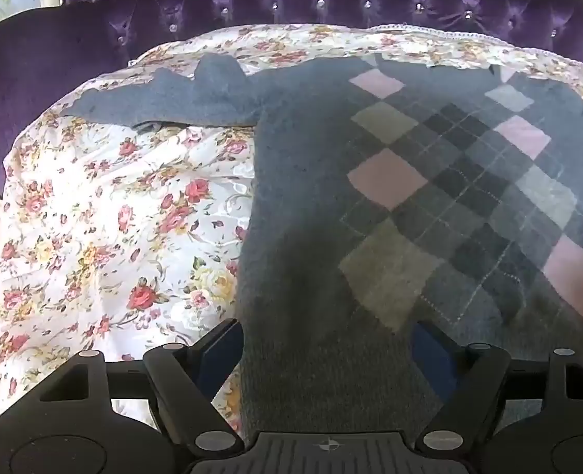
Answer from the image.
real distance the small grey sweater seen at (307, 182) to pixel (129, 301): 15.5 cm.
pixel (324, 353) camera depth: 19.2 cm.
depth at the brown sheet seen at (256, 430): No brown sheet visible.
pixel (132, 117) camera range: 39.6 cm.
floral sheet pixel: (115, 215)
